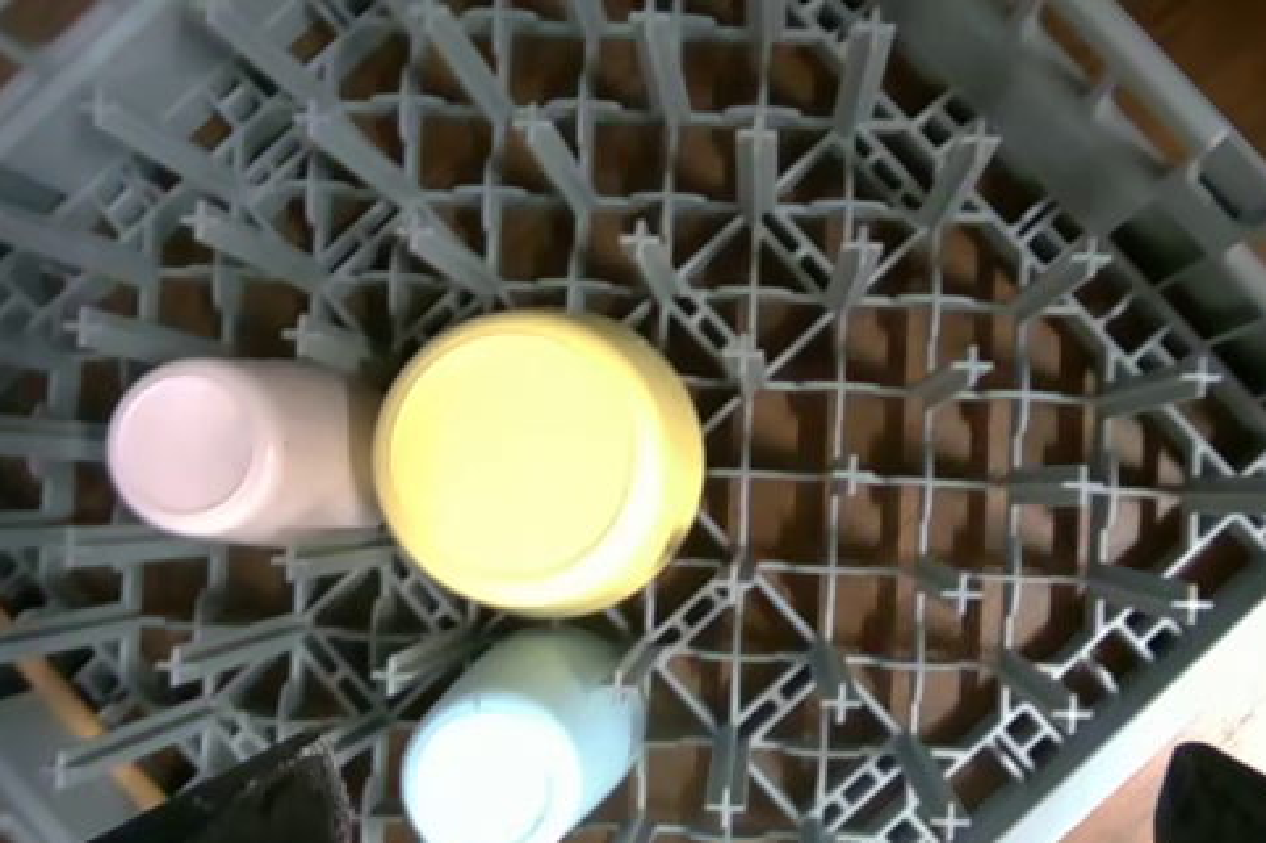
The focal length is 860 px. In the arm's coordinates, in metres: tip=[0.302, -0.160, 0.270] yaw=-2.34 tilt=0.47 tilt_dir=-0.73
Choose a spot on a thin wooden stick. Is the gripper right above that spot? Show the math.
Thin wooden stick: at (69, 705)
Spot straight below the gripper: (760, 580)
Error right in the image ≈ -0.293 m
Error up in the image ≈ -0.057 m
Image right, in the arm's axes = (cos(yaw), sin(yaw)) = (cos(-2.34), sin(-2.34)) = (-0.696, -0.718)
Image up, in the arm's axes = (-sin(yaw), cos(yaw)) = (0.718, -0.696)
Move = error right × image right + error up × image up = -0.293 × (-0.696, -0.718) + (-0.057) × (0.718, -0.696) = (0.163, 0.250) m
New position = tip + move = (0.302, -0.160) + (0.163, 0.250) = (0.465, 0.090) m
Length of the move = √(0.163² + 0.250²) = 0.298 m
Lined up (within 0.02 m)? 0.298 ≥ 0.02, so no
